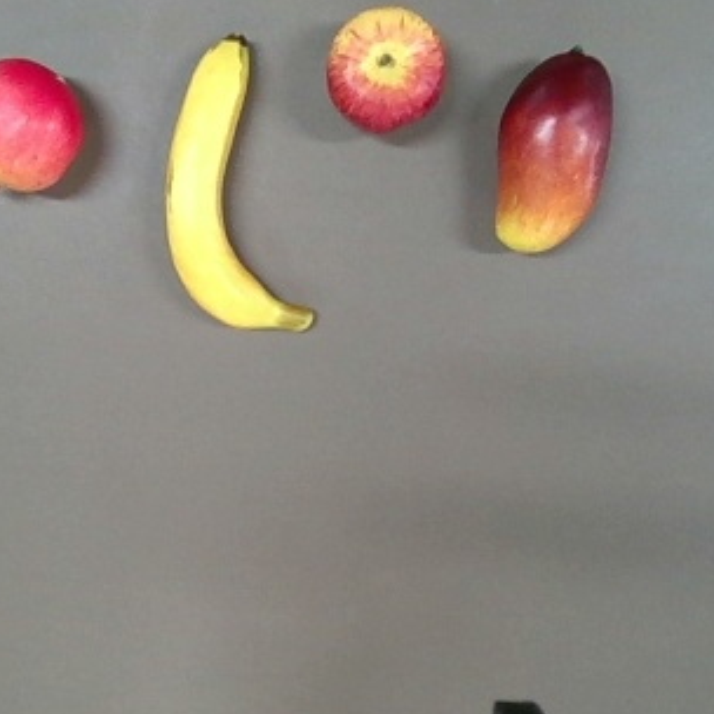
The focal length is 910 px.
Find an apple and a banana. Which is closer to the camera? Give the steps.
Apple: at (384, 66), depth ~ 53.1 cm
Banana: at (221, 287), depth ~ 59.2 cm
Comparison: 53.1 < 59.2
Closer to the camera: apple
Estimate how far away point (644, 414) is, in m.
0.623
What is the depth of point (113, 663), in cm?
68.3
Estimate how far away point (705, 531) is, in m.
0.636
